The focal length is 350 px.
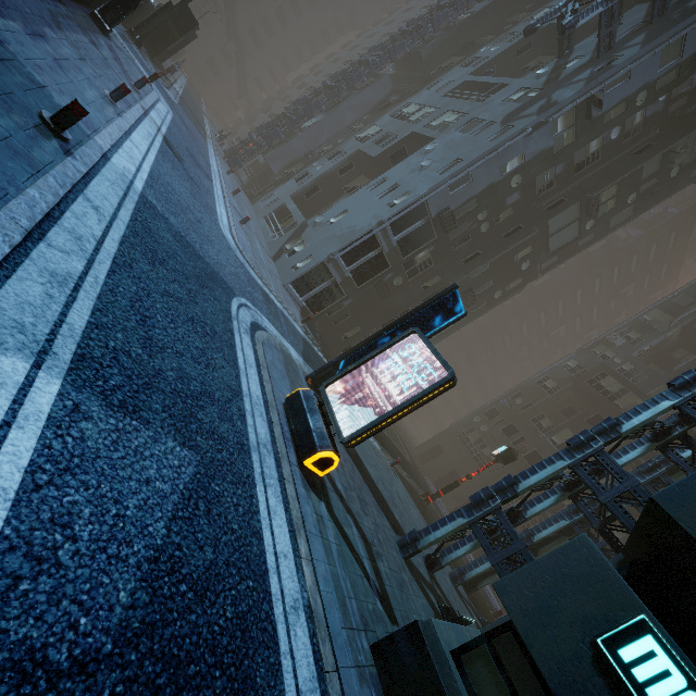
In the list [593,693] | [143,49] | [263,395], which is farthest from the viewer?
[143,49]

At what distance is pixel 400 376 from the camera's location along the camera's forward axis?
5228cm

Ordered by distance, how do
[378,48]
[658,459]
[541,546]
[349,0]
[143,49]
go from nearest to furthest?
[658,459] < [541,546] < [143,49] < [378,48] < [349,0]

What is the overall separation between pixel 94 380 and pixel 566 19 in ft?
81.6

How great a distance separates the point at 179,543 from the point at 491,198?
20.9 m

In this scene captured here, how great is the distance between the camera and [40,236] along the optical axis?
3875 millimetres

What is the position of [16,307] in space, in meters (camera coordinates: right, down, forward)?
(-2.91, -0.36, 3.06)

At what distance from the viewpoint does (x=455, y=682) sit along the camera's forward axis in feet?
14.8

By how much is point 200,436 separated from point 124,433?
1.13 meters

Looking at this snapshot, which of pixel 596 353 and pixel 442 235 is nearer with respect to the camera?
pixel 442 235

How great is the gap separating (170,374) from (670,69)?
27137mm

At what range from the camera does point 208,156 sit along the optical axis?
21.0m

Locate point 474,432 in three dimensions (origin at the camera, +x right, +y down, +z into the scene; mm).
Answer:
(12890, 8575, 35406)

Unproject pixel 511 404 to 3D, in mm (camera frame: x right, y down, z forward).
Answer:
(16226, 5552, 34500)

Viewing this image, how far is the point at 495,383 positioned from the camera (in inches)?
2322

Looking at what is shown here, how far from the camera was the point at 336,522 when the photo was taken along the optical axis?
663 centimetres

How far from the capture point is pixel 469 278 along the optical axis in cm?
2206

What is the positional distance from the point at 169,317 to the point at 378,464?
10.7 meters

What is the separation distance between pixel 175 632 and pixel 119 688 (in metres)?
0.53

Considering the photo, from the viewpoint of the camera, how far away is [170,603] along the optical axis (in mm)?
2777

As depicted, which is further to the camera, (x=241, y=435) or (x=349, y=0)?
(x=349, y=0)

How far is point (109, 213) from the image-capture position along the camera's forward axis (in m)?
5.55

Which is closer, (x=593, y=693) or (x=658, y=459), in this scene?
(x=593, y=693)
